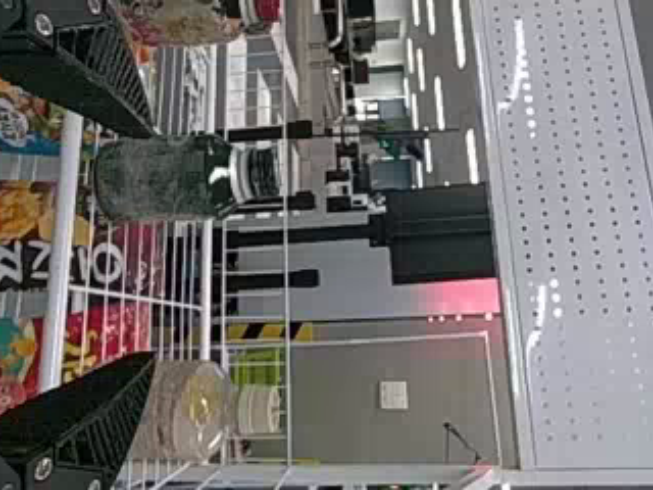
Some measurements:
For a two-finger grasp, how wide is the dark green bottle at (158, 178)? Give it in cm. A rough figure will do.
6
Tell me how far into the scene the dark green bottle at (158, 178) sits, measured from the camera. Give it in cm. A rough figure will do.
31
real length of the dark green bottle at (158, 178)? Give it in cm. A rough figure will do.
13
